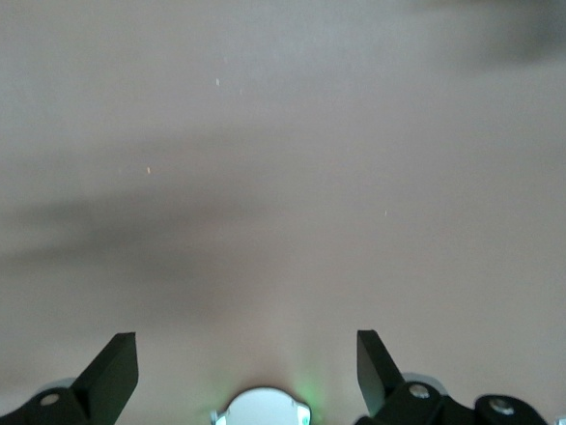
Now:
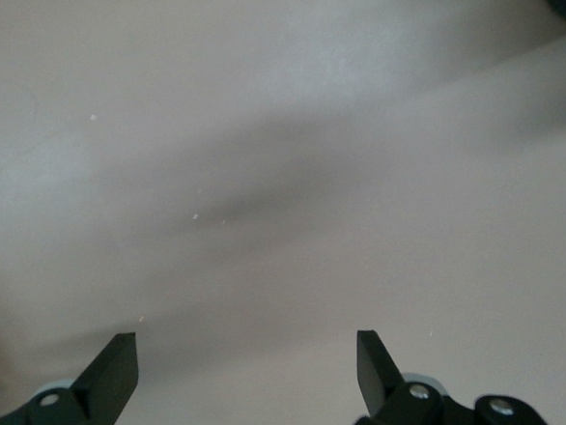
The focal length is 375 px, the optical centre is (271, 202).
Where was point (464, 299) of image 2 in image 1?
[415, 188]
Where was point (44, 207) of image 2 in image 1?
[76, 47]
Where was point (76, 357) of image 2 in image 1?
[76, 201]
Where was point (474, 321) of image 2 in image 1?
[419, 207]
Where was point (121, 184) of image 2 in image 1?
[155, 39]
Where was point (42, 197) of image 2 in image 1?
[75, 37]
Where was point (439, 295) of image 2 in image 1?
[398, 181]
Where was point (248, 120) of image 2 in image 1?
[280, 3]
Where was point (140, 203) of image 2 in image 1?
[170, 60]
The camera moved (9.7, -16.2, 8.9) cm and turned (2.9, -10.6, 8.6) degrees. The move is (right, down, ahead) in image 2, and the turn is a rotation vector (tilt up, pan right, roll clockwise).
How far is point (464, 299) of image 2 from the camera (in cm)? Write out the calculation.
Same point in image 1: (415, 188)
Lens distortion: small
Corrected for the turn = (415, 188) rotated by (-2.9, 10.6, -8.6) degrees = (498, 178)
Parallax in y = 178 - 299 = -121 px
Pixels from centre = 178 - 202 = -24 px
Depth = (focal length · move down - pixels from centre · move ahead) / parallax = (375 · (-16.2) - (-24) · 8.9) / (-121) = (-6075 - (-213.6)) / (-121) = -5861.4 / (-121) = 48.4 cm
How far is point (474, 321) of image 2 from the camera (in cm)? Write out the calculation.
Same point in image 1: (419, 207)
Lens distortion: small
Corrected for the turn = (419, 207) rotated by (-2.9, 10.6, -8.6) degrees = (507, 197)
Parallax in y = 197 - 321 = -124 px
Pixels from centre = 197 - 202 = -5 px
Depth = (focal length · move down - pixels from centre · move ahead) / parallax = (375 · (-16.2) - (-5) · 8.9) / (-124) = (-6075 - (-44.5)) / (-124) = -6030.5 / (-124) = 48.6 cm
